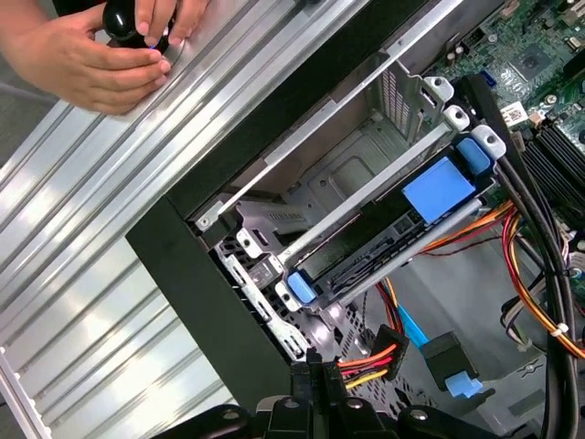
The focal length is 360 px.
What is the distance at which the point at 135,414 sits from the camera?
0.411 meters

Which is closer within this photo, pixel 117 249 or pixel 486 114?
pixel 486 114

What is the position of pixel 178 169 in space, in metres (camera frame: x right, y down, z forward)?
(-0.123, -0.058, 0.390)

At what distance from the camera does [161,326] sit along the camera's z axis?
40.1cm

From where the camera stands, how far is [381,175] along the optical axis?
181 mm

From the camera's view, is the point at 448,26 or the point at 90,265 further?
the point at 90,265

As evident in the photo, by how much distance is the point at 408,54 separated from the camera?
0.831 ft

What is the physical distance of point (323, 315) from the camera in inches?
9.19

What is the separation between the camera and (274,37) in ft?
1.174

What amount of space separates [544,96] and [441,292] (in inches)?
7.01

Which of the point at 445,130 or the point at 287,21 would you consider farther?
the point at 287,21

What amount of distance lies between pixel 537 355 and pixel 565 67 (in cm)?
20.4

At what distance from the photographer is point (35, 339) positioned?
1.470 feet

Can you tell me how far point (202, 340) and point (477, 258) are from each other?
0.801ft

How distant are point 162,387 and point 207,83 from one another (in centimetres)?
33.6

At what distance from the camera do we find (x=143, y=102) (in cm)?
39.8

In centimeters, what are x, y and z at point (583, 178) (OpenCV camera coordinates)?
(22.1, -3.4, 27.1)

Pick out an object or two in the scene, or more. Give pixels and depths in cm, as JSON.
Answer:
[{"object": "grey metal cage", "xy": [320, 183], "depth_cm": 34.3}, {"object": "slatted desk", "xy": [92, 275], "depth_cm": 42.3}, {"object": "disk", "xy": [402, 220], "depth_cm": 18.1}]
